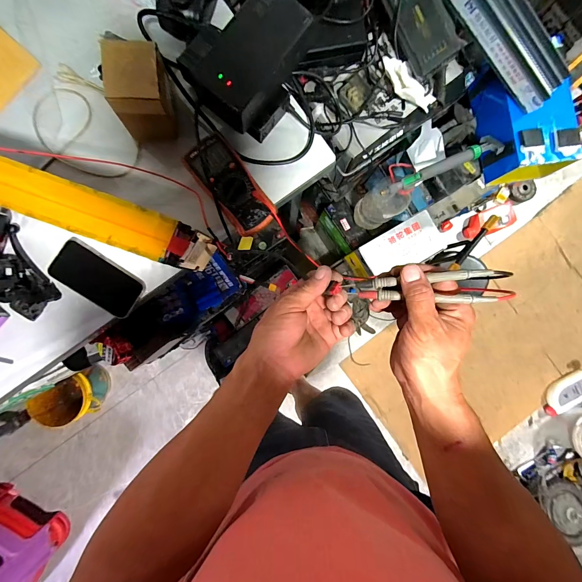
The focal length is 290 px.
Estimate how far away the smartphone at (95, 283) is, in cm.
54.4
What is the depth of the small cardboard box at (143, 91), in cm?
49.0
